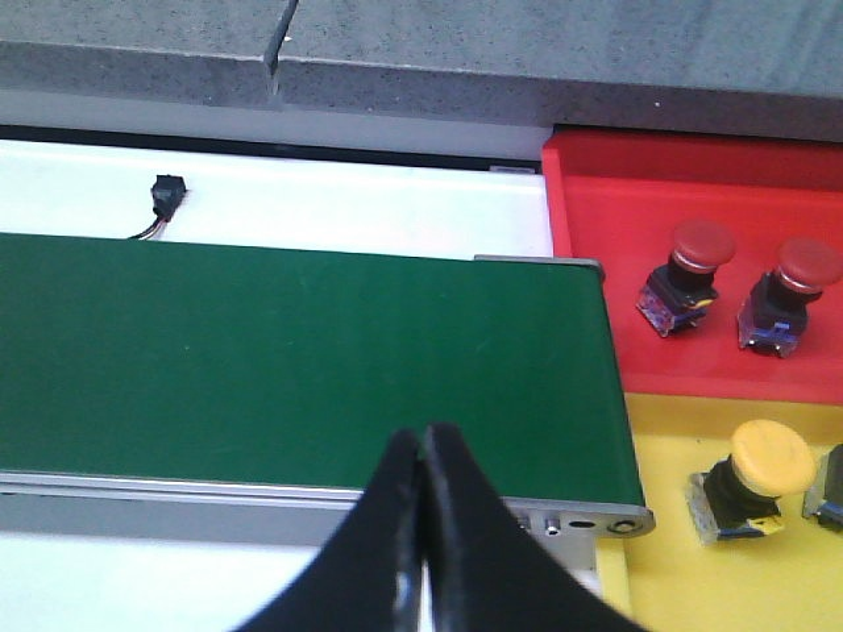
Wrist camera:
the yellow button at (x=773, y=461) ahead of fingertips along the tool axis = 0.159 m.
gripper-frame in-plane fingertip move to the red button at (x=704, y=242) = Right 0.168 m, down 0.035 m.
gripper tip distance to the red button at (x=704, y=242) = 0.332 m.
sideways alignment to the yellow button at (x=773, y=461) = Right 0.160 m.
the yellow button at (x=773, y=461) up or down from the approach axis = Down.
